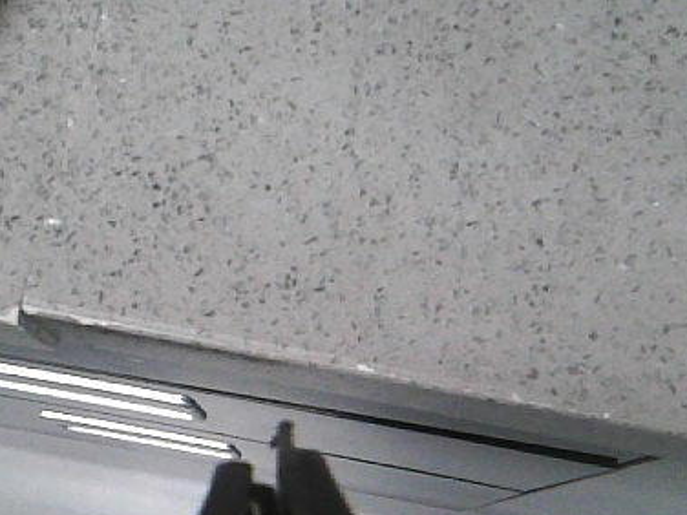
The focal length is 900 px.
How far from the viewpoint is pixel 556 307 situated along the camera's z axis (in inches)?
9.68

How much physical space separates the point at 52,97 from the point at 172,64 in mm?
37

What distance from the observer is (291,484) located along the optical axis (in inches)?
4.02

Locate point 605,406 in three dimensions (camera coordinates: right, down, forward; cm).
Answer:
(6.7, 3.8, 23.8)

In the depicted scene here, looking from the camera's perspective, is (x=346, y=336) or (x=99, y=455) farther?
(x=99, y=455)

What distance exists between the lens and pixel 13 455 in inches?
42.97

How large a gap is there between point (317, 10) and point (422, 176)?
0.202ft

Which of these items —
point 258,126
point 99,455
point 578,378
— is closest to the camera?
point 578,378

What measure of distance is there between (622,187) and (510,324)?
50 millimetres

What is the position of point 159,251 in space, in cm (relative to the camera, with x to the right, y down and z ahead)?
(-5.1, -0.2, 24.8)

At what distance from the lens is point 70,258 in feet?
0.81

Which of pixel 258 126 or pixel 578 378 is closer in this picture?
pixel 578 378

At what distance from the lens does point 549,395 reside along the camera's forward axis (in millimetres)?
239

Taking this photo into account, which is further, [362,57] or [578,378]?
[362,57]

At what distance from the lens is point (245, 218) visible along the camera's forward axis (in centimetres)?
25.2

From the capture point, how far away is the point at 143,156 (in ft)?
0.84

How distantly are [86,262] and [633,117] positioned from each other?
6.23 inches

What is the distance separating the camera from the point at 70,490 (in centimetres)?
108.2

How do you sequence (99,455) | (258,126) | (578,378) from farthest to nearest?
1. (99,455)
2. (258,126)
3. (578,378)

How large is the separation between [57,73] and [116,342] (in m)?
0.08

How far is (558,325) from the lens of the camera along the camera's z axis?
0.24 meters

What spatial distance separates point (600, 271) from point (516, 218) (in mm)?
26

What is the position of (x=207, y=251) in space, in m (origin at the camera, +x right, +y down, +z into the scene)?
(-0.038, -0.002, 0.249)
